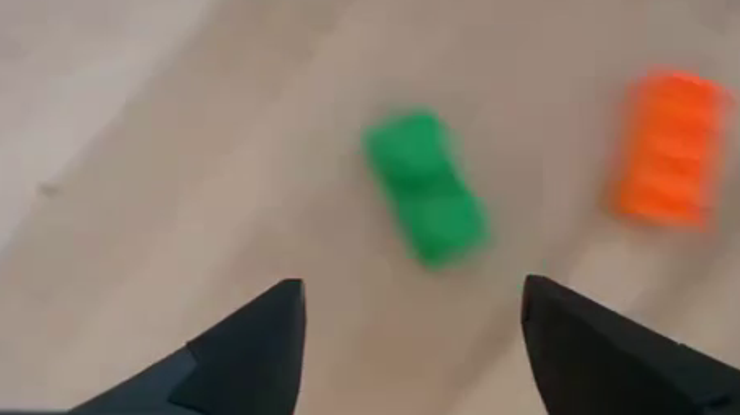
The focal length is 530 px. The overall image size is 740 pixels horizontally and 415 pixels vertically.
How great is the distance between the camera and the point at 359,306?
0.229m

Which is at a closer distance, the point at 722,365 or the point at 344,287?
the point at 722,365

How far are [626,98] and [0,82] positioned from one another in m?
0.275

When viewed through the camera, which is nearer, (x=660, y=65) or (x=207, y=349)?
(x=207, y=349)

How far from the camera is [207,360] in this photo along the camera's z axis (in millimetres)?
70

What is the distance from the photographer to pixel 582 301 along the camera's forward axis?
92mm

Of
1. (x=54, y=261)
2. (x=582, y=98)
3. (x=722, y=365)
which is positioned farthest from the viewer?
(x=582, y=98)

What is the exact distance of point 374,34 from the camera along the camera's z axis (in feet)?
0.773

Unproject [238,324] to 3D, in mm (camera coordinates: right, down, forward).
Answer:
(-21, 19, 83)

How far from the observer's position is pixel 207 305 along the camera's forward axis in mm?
224

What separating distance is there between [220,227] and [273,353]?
0.152 meters

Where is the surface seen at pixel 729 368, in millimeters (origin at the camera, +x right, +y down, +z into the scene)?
(46, 21, 67)

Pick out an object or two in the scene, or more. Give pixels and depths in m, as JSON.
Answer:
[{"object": "orange block", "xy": [673, 147], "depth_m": 0.223}]

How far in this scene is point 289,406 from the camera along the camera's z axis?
9.4cm

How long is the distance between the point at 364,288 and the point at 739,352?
17.8cm

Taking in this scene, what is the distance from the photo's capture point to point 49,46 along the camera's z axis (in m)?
0.222

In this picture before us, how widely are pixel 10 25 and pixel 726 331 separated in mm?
346

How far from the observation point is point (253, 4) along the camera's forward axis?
9.11 inches
